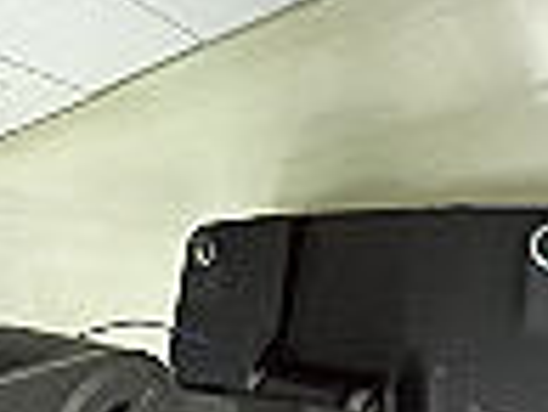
Tell me the distance from the camera to point (375, 42). A rough figure will do. Tell me briefly.
It's about 1092 mm away.
What is the distance between the camera and point (324, 251)? A rough figure will do. Tell me briefly.
Maybe 822 mm.
Depth estimate for point (268, 138), please. A rough figure will do. Tell me briefly.
1222 mm, roughly.
which one is more distant point (268, 290) or point (8, 341)
Tell me briefly.
Point (268, 290) is the more distant one.
What is the Euclidean distance between point (302, 160) and point (268, 138)? A rough figure will do. Tell me briefly.
Best guess: 120 mm.
how about point (268, 273), is it farther than 2000 mm from the camera
No.
Give me the range from the camera to point (302, 160). A rough figure will do. Tell me briefly.
The camera is 1152 mm from point (302, 160).
